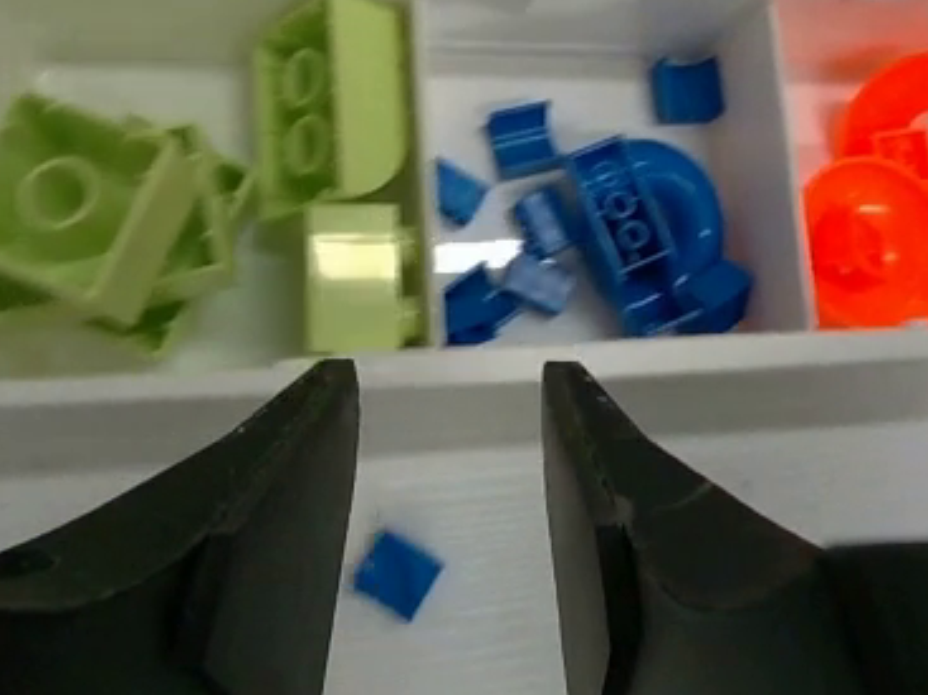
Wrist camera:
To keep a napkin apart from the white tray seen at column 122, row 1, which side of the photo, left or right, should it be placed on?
Right

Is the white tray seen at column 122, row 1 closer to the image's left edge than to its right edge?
Yes

